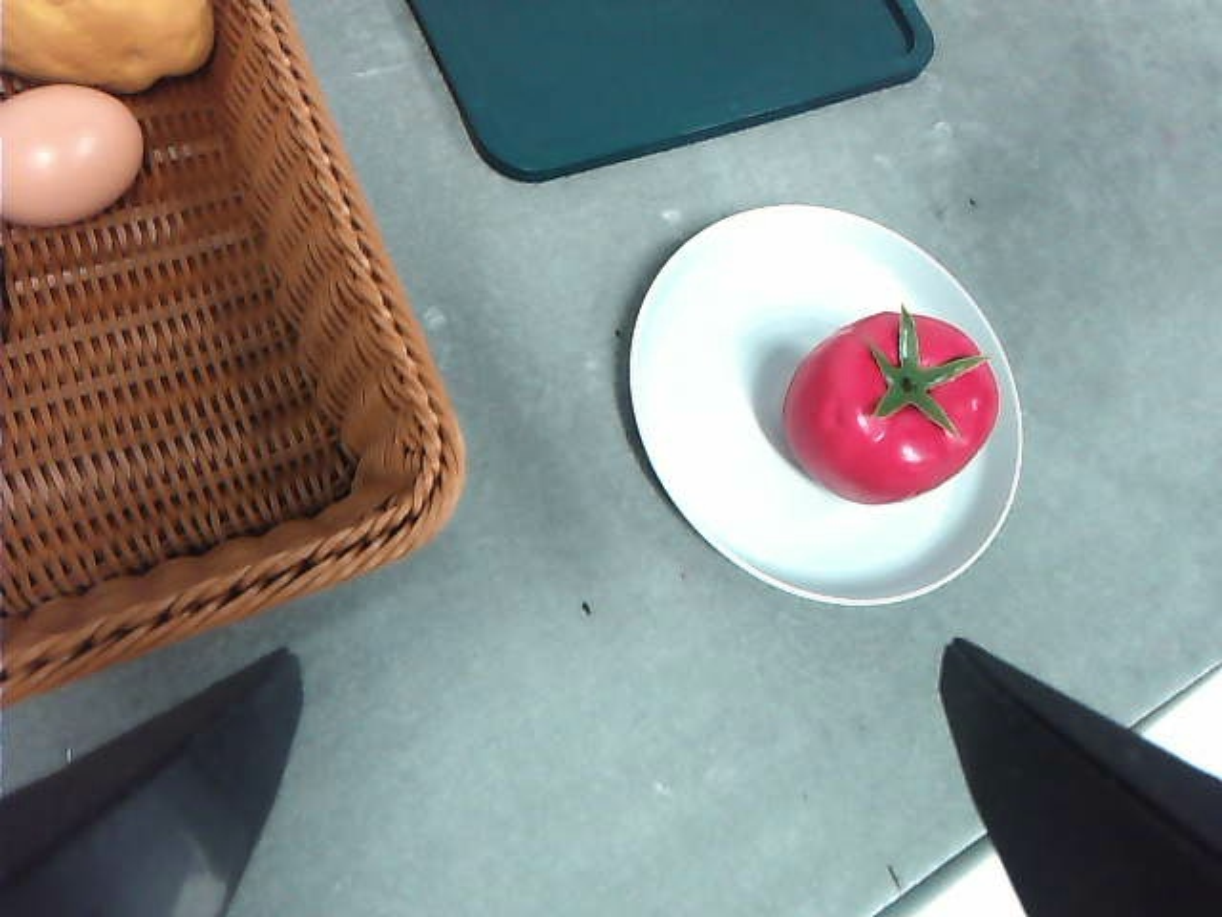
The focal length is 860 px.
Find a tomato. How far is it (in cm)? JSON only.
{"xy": [892, 400], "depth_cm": 33.1}
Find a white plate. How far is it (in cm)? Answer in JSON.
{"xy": [770, 277], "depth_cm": 40.8}
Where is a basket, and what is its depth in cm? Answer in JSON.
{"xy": [231, 440], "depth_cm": 32.5}
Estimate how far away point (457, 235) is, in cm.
38.1
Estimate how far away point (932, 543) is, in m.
0.382
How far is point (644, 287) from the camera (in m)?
0.397
